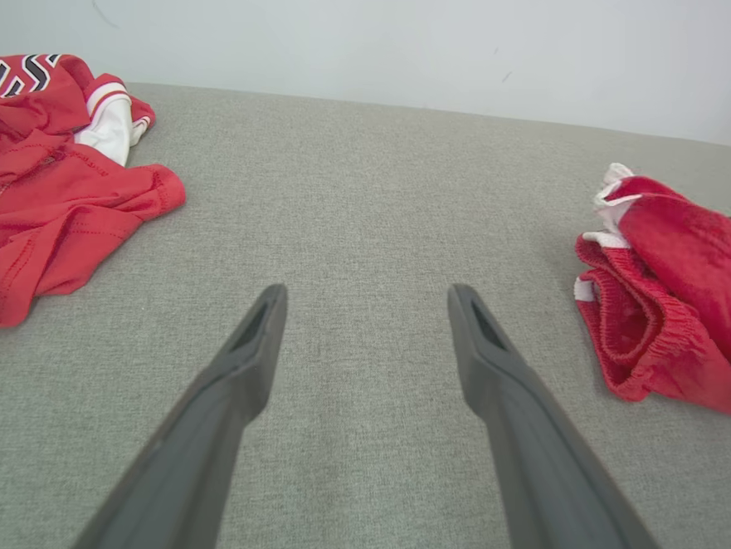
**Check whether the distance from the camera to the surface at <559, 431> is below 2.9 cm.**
No.

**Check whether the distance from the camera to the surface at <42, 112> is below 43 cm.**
Yes.

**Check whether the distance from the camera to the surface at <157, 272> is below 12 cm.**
No.

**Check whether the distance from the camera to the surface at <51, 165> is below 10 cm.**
No.

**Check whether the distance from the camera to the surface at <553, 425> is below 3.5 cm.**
No.

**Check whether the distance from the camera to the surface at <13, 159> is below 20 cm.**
No.

